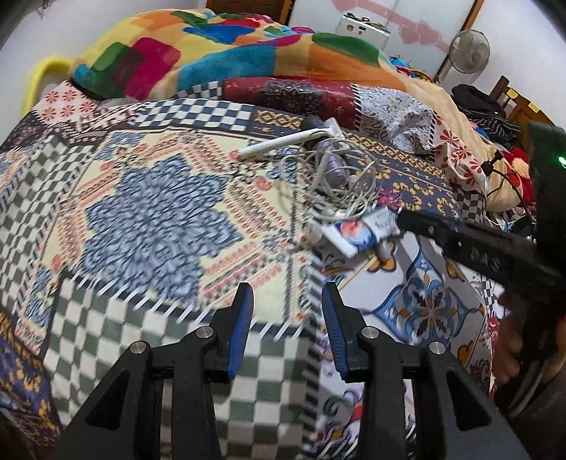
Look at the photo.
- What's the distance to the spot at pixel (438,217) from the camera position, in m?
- Roughly 0.134 meters.
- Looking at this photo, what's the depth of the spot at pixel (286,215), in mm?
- Roughly 174 millimeters.
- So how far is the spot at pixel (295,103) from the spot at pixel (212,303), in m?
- Roughly 0.302 meters.
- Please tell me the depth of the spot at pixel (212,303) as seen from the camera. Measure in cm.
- Roughly 12.9 centimeters.
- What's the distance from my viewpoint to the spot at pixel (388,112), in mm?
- Roughly 298 millimeters.
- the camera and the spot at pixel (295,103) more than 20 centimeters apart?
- Yes.
